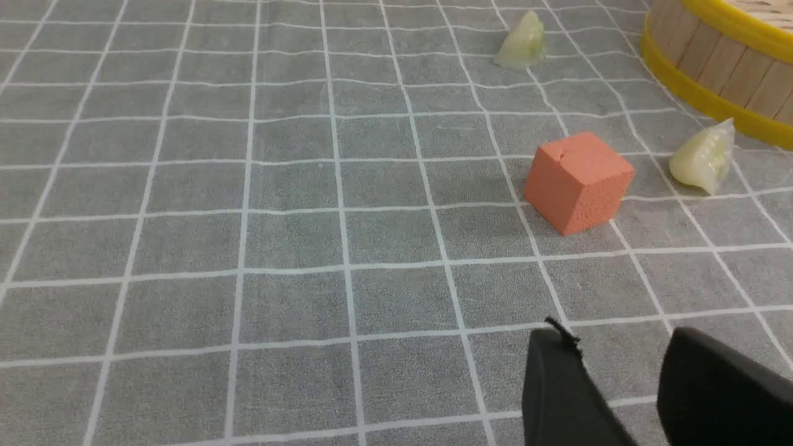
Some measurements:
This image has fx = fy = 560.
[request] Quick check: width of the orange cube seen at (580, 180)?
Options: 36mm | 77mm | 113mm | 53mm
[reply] 53mm
